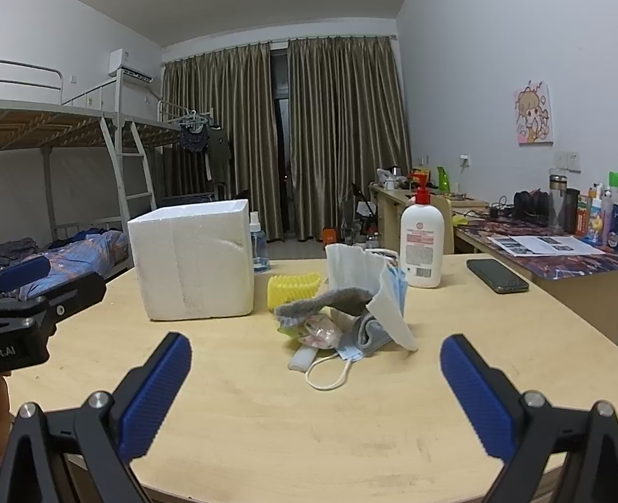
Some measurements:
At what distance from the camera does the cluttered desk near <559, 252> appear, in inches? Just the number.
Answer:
23.6
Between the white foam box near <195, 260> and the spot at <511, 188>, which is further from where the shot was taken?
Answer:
spot at <511, 188>
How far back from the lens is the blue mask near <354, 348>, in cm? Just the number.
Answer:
33.7
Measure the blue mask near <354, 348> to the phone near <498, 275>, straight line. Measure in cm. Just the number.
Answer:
34.9
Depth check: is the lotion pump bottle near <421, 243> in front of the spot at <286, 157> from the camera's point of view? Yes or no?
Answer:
Yes.
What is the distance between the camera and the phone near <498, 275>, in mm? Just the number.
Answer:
488
